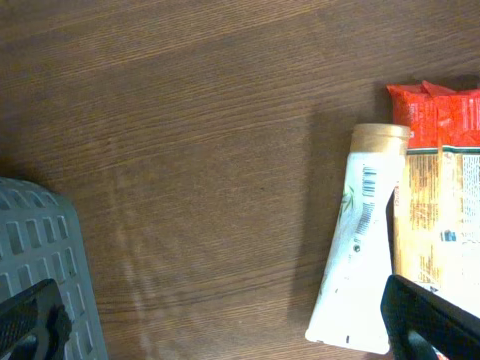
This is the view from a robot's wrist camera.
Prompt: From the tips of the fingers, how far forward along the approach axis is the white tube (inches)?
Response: Around 5.8 inches to go.

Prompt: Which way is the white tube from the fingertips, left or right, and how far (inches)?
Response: It's 4.6 inches to the right.

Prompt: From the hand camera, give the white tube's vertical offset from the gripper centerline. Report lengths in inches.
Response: Around 7.3 inches down, I think.

